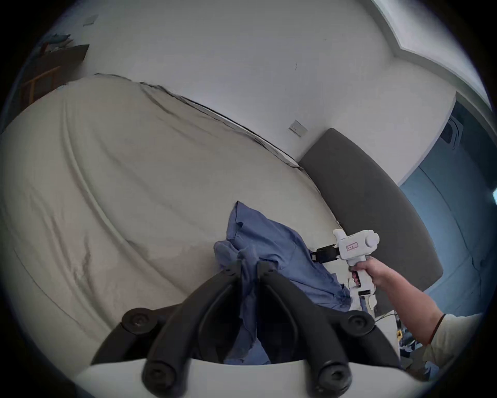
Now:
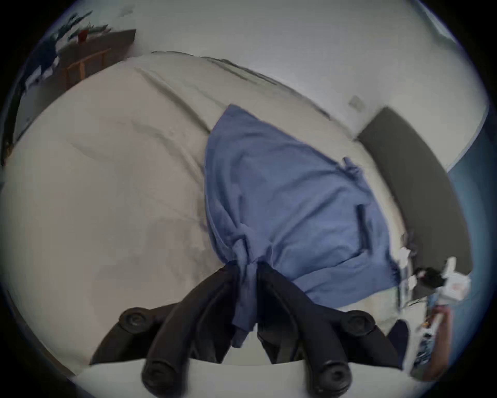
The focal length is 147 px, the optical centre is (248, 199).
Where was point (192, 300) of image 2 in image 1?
on the gripper
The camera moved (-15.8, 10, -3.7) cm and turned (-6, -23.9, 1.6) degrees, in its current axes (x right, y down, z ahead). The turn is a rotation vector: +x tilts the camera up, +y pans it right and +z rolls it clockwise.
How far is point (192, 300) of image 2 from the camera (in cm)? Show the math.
In image 1: it moves with the camera, so can't triangulate
Estimated depth ≈ 5.8 cm
